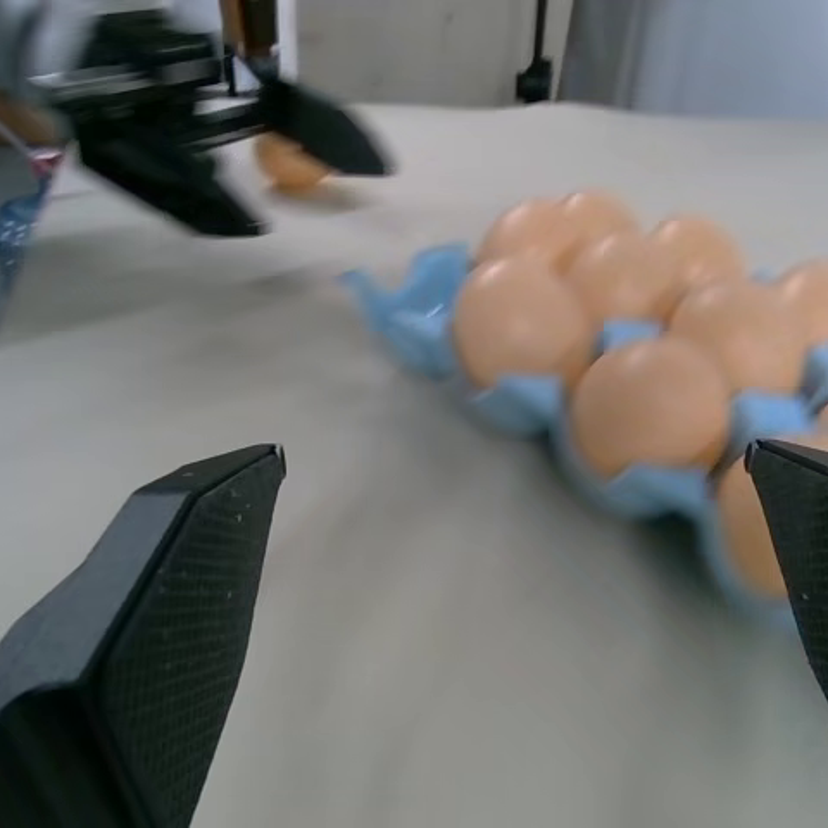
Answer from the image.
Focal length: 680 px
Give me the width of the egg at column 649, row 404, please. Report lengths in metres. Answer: 0.040
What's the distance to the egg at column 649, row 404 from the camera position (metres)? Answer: 0.168
